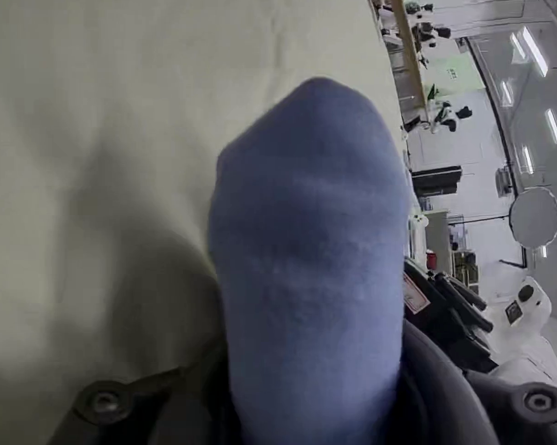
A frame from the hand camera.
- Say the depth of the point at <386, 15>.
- It's about 379.2 cm away.
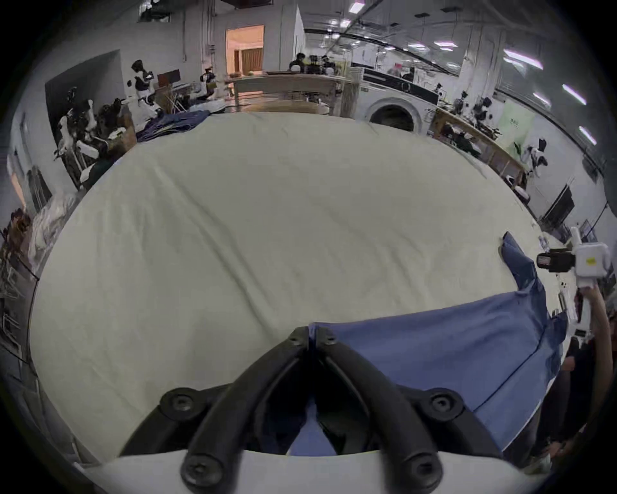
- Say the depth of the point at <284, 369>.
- It's about 7.8 cm away.
